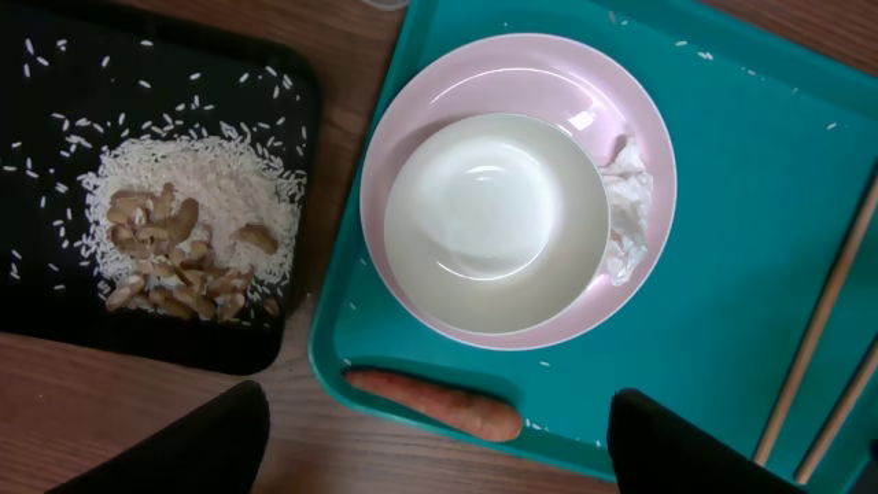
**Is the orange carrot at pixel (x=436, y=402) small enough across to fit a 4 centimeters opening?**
Yep.

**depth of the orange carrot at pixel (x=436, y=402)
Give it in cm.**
It's 29.4 centimeters away.

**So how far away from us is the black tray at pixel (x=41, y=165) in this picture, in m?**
0.266 meters.

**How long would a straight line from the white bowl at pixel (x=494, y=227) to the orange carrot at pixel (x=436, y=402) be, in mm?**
Close to 122 millimeters.

